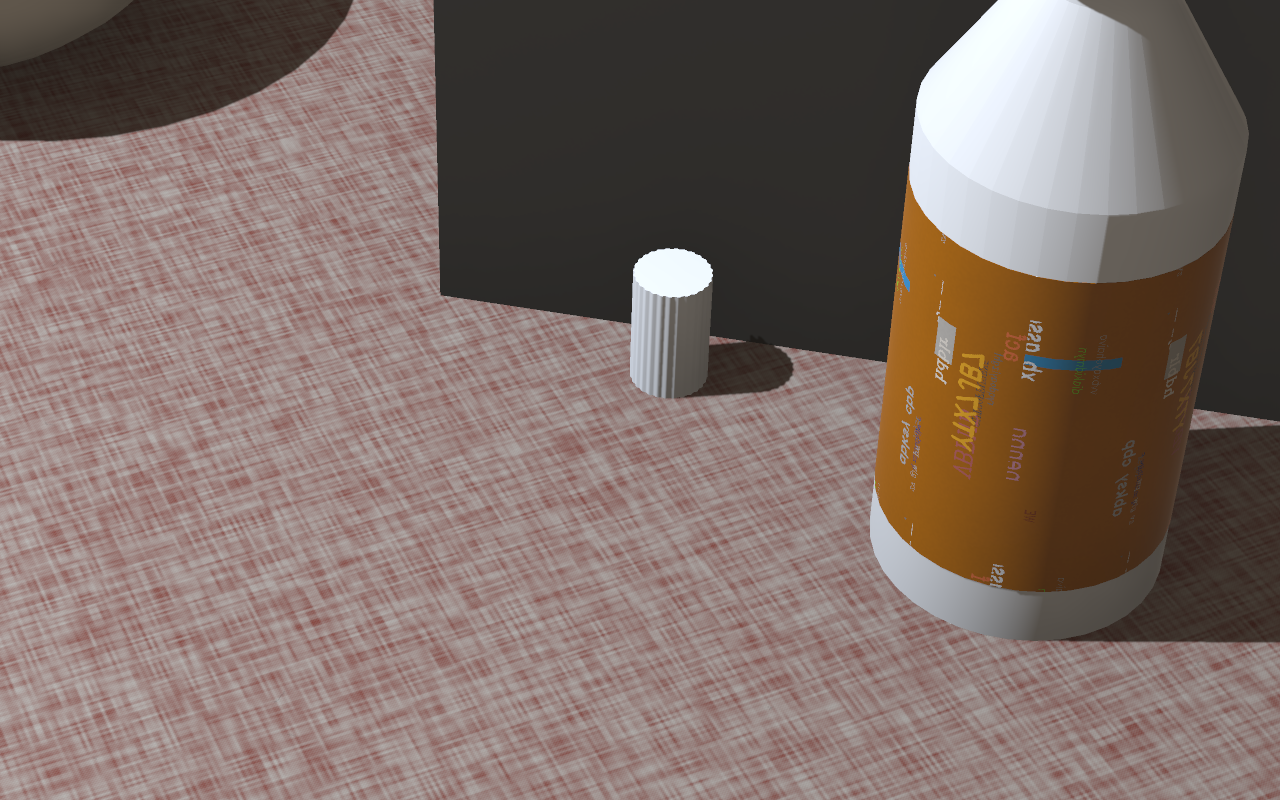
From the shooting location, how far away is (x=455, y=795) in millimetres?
573

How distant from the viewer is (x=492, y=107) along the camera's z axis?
2.157ft

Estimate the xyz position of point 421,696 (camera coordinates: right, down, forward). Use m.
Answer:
(-0.046, 0.063, 0.593)

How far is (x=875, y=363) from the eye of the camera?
26.85 inches

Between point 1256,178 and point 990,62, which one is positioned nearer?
point 990,62

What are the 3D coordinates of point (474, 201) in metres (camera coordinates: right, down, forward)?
(-0.040, -0.048, 0.676)

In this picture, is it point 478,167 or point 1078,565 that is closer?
point 1078,565

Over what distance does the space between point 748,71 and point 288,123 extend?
0.545 feet

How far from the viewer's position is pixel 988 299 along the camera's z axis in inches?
21.91

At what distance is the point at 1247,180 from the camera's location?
628 millimetres

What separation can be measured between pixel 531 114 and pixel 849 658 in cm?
15.1

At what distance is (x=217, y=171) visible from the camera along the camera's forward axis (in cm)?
73.5

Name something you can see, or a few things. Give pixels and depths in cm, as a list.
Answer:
- cap (670, 322): 65.5 cm

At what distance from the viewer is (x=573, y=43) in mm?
641

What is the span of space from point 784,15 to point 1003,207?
0.104m

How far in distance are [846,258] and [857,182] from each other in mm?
22

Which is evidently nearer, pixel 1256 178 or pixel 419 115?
pixel 1256 178

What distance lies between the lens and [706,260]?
66.1 centimetres
